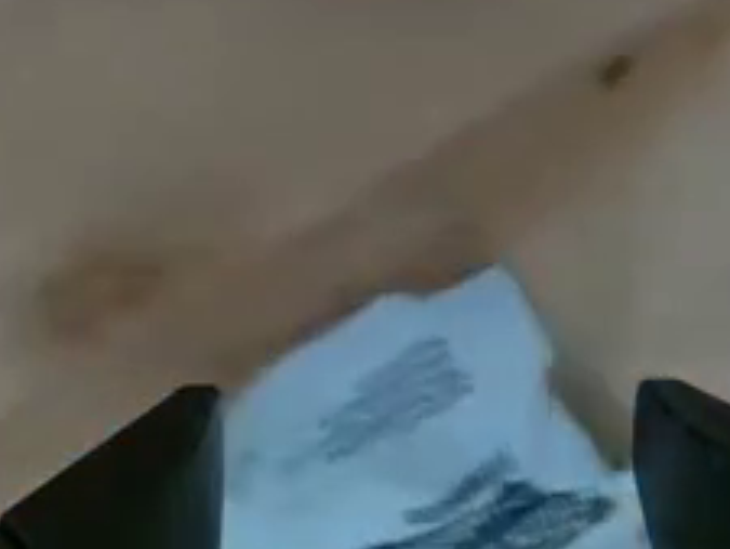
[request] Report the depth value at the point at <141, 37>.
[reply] The camera is 3.7 inches from the point at <141, 37>.
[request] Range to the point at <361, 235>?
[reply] The camera is 4.2 inches from the point at <361, 235>.
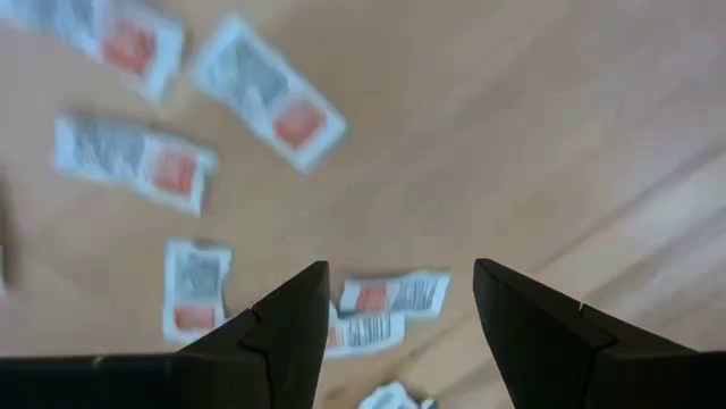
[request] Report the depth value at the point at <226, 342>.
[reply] The camera is 2.4 inches from the point at <226, 342>.
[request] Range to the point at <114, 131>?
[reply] The camera is 5.9 inches from the point at <114, 131>.
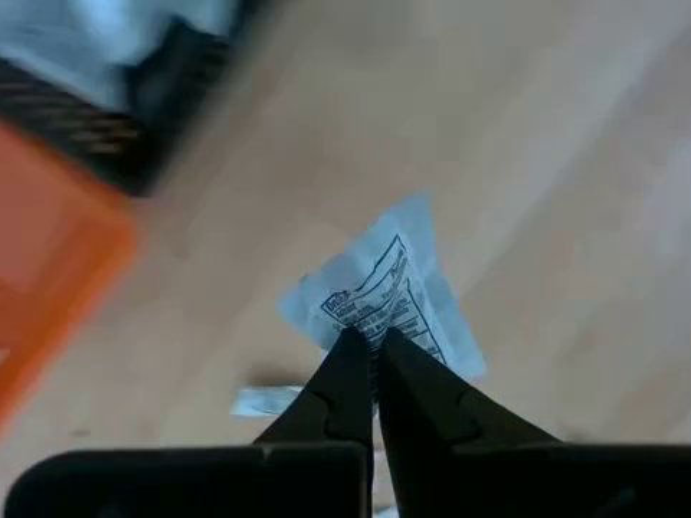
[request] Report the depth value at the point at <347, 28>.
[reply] The camera is 7.6 inches from the point at <347, 28>.
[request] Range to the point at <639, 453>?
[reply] The camera is 1.4 inches from the point at <639, 453>.
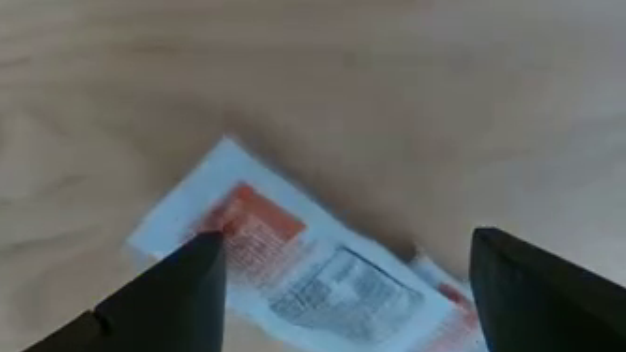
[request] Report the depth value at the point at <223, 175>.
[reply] The camera is 4.3 inches from the point at <223, 175>.
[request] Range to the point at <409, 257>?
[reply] The camera is 5.0 inches from the point at <409, 257>.
